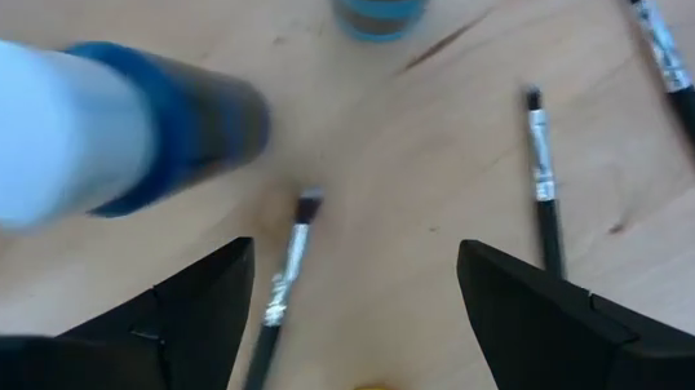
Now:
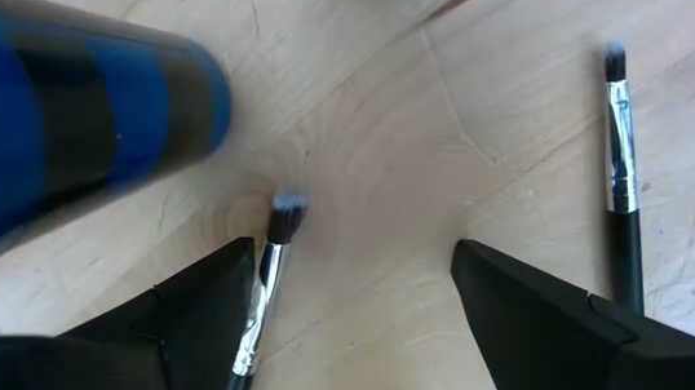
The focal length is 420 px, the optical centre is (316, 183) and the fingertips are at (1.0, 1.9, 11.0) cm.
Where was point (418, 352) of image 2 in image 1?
[410, 309]
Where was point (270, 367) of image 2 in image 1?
[295, 323]
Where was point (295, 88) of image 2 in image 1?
[315, 112]
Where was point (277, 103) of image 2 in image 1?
[302, 122]
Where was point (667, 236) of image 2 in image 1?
[579, 219]
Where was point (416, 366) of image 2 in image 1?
[409, 320]
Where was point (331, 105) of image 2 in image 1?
[340, 123]
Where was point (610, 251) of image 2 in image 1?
[540, 229]
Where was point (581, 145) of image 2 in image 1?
[516, 153]
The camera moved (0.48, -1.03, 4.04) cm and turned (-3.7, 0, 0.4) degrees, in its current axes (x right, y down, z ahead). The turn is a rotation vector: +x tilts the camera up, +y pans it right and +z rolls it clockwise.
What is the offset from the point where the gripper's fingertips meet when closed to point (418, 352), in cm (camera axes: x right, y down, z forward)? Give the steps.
Same point in image 1: (410, 309)
Lens distortion: small
Without the rotation = (410, 309) rotated by (3.7, 0, -0.4) degrees = (409, 279)
Shift in y = 279 − 352 = -73 px
Pixels from centre = 279 − 183 = 96 px
Depth = (focal length × move down − pixels from centre × move ahead) / shift = (420 × (-1.03) − 96 × 4.04) / (-73) = (-432.6 − 387.84) / (-73) = -820.44 / (-73) = 11.2 cm
Right of the camera = (x − centre x) × depth / focal length = (418 − 316) × 11.2 / 420 = 2.7 cm
Down from the camera = (y − centre y) × depth / focal length = (352 − 183) × 11.2 / 420 = 4.5 cm
Offset = (right, down, depth) − fingertips = (2.7, 4.5, 11.2) − (1.0, 1.9, 11.0) = (1.7, 2.6, 0.2) cm
Would closing now pinch that exact spot? no
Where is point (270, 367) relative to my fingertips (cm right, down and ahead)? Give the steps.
Same point in image 1: (295, 323)
Lens distortion: small
Without the rotation = (295, 323) rotated by (3.7, 0, -0.4) degrees = (296, 294)
Shift in y = 294 − 367 = -73 px
Pixels from centre = 294 − 183 = 111 px
Depth = (focal length × move down − pixels from centre × move ahead) / shift = (420 × (-1.03) − 111 × 4.04) / (-73) = (-432.6 − 448.44) / (-73) = -881.04 / (-73) = 12.1 cm
Right of the camera = (x − centre x) × depth / focal length = (270 − 316) × 12.1 / 420 = -1.3 cm
Down from the camera = (y − centre y) × depth / focal length = (367 − 183) × 12.1 / 420 = 5.3 cm
Offset = (right, down, depth) − fingertips = (-1.3, 5.3, 12.1) − (1.0, 1.9, 11.0) = (-2.3, 3.4, 1.1) cm
Would closing now pinch that exact spot? no
